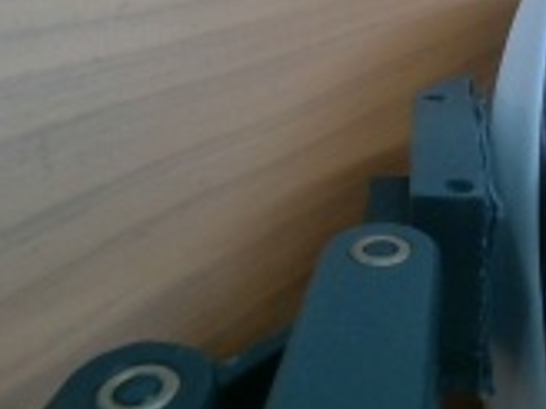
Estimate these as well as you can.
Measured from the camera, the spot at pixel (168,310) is 10.0cm away.
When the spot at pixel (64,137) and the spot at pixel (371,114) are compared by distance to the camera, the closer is the spot at pixel (64,137).
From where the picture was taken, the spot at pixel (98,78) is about 9.9cm away.
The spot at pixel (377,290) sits 6.8cm from the camera.
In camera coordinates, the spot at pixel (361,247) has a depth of 7.4cm.
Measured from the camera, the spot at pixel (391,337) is 6.2cm away.
